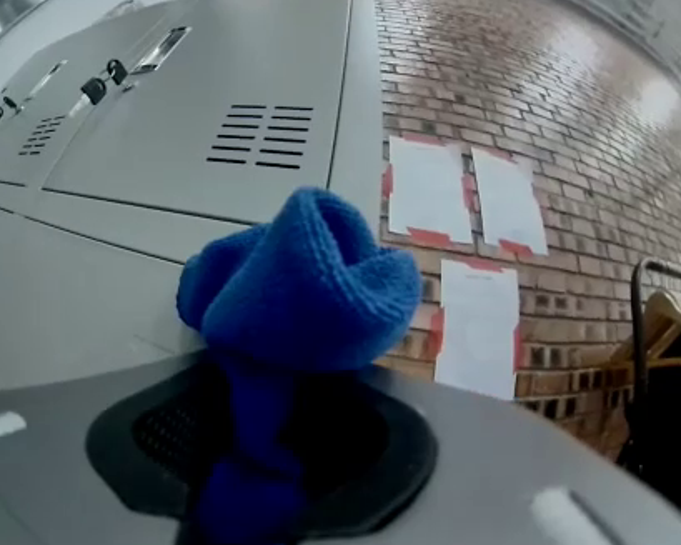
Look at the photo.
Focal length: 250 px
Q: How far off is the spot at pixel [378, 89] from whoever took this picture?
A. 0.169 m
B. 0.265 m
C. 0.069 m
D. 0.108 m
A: A.
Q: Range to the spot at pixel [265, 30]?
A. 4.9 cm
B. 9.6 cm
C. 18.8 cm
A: C.
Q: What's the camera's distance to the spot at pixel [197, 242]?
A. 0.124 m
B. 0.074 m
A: A.
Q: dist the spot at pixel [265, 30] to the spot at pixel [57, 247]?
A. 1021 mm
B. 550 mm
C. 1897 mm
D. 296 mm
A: D.
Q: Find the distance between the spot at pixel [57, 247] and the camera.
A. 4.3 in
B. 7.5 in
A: A.
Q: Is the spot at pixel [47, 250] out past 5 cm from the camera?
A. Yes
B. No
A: A.
